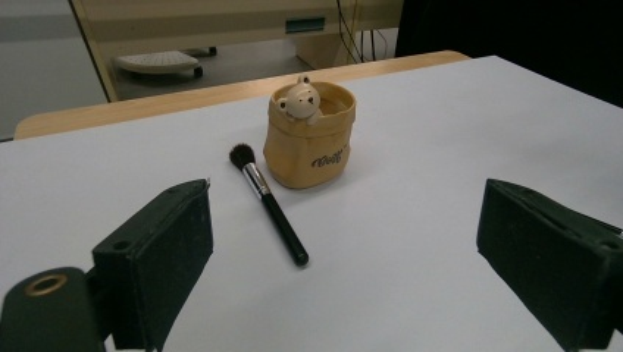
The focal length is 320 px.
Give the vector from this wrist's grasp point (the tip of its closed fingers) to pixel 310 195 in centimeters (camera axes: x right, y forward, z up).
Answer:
(-1.1, 18.6, -1.1)

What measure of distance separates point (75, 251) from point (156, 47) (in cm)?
127.4

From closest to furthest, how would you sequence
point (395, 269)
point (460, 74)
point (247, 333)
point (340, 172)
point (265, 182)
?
point (247, 333) → point (395, 269) → point (265, 182) → point (340, 172) → point (460, 74)

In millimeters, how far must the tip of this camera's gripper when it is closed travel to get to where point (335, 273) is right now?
141

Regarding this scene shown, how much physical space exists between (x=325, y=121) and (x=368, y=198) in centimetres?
8.8

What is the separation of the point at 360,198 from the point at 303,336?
0.453 ft

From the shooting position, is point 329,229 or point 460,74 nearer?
point 329,229

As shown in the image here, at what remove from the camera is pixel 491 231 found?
0.09m

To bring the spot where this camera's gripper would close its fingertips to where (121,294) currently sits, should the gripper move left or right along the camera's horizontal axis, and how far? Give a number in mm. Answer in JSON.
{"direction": "left", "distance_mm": 46}

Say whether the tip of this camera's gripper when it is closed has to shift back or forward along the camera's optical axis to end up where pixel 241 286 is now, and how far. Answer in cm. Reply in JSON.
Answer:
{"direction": "forward", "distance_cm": 11.1}

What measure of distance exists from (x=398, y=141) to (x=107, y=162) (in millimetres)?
316

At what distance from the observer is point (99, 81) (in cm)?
121.0

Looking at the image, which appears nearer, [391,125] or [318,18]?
[391,125]

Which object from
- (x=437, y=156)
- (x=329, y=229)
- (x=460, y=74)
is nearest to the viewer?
(x=329, y=229)

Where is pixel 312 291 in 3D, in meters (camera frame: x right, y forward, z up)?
(0.000, 0.226, -0.081)

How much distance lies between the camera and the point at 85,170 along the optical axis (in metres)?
0.30

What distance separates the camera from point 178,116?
38.8 cm

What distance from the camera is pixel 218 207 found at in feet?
0.92

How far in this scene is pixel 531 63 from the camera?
110.1 centimetres

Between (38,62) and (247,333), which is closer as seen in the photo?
(247,333)

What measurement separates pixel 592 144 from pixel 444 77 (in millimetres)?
232

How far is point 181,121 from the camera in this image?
0.38 m

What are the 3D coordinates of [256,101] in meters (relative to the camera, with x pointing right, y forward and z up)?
(-0.075, 0.430, 0.100)

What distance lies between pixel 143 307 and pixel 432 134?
392 mm

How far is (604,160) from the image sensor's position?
382 mm

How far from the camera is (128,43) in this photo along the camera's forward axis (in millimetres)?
1218

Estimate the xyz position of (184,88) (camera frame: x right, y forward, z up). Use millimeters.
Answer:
(-692, 1722, 475)
